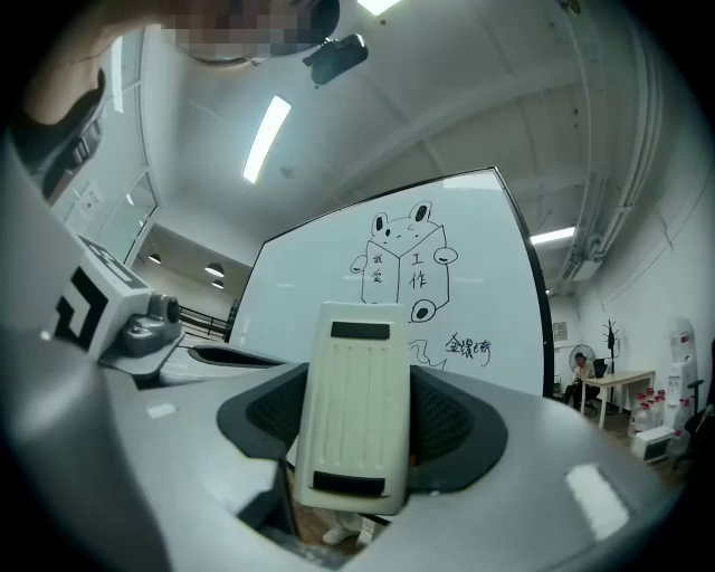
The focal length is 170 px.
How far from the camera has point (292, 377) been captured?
69 millimetres

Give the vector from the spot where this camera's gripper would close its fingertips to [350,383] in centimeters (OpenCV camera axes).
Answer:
(0.3, -0.6, -3.4)

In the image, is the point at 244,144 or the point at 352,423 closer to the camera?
the point at 352,423

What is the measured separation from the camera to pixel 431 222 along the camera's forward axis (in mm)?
399

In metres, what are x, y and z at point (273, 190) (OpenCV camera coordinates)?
(-1.251, -1.359, 2.104)

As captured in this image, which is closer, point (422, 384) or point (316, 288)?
point (422, 384)

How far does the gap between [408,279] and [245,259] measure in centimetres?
333.3

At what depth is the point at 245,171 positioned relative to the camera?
175.4cm

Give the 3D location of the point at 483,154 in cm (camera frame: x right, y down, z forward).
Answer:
(157.0, -165.2, 154.4)

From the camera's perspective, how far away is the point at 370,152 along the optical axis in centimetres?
177.1

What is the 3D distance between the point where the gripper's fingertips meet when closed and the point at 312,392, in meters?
0.04

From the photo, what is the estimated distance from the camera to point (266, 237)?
278.2 centimetres

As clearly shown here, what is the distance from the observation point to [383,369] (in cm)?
7.6

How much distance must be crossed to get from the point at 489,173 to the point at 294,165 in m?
2.28

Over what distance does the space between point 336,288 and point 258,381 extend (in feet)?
1.39

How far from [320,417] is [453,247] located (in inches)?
15.22

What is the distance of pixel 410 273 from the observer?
0.38 meters

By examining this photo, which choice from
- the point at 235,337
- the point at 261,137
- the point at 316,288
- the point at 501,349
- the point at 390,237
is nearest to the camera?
the point at 501,349

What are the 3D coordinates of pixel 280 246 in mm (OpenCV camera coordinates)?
(-411, -199, 824)

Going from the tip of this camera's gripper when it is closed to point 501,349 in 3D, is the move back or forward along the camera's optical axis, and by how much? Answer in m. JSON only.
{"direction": "forward", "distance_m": 0.118}

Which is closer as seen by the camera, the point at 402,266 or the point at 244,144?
the point at 402,266

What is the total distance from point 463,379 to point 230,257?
3.50 metres

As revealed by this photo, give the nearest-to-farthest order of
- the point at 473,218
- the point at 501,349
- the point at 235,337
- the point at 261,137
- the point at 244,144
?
the point at 501,349, the point at 473,218, the point at 235,337, the point at 261,137, the point at 244,144

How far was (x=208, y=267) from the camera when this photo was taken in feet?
11.12

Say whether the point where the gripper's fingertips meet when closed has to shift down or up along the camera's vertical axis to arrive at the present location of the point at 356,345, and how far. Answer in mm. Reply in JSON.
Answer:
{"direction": "up", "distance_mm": 22}

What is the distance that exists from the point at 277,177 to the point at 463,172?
2388mm

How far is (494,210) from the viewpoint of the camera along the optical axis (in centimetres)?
31.8
